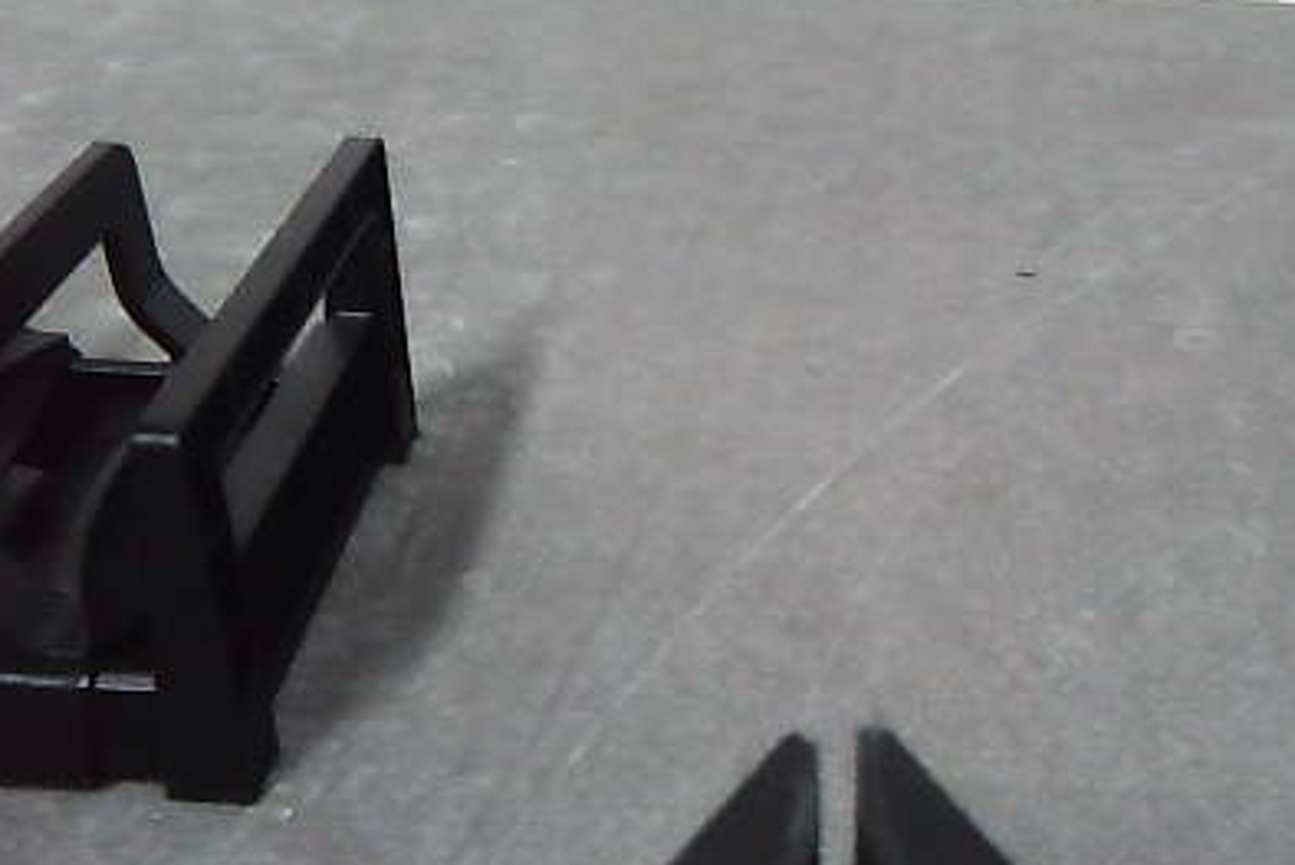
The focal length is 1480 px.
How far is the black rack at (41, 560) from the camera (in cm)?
29.8
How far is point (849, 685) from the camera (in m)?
0.300
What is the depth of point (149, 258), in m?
0.326
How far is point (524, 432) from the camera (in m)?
0.367
